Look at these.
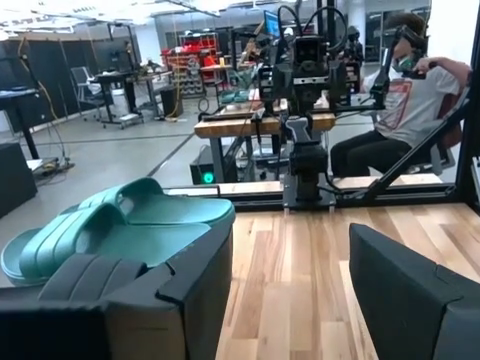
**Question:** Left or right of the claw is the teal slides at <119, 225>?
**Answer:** left

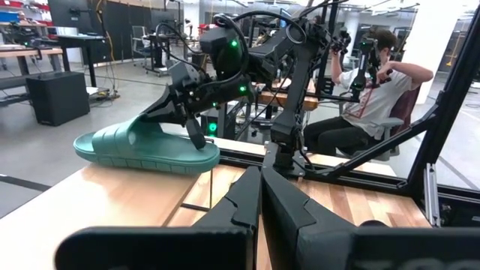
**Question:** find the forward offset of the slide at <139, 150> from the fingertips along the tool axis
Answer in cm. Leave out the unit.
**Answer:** 29.3

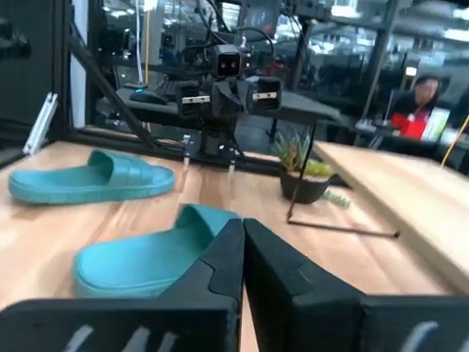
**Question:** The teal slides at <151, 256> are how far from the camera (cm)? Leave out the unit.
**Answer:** 34.6

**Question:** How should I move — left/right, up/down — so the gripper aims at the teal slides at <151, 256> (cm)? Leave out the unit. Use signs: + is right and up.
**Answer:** [-8.2, -14.7]

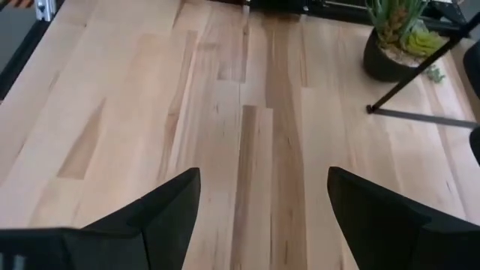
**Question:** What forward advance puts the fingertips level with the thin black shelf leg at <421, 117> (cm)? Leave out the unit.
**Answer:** 27.5

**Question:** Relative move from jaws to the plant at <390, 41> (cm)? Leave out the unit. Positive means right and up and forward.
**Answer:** [20.6, 6.0, 29.2]

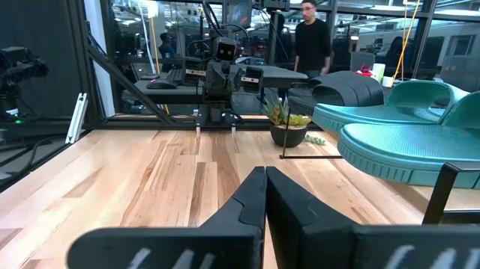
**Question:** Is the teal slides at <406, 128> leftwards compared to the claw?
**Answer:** no

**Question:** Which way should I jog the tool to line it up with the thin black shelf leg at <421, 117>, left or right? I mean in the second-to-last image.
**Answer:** right

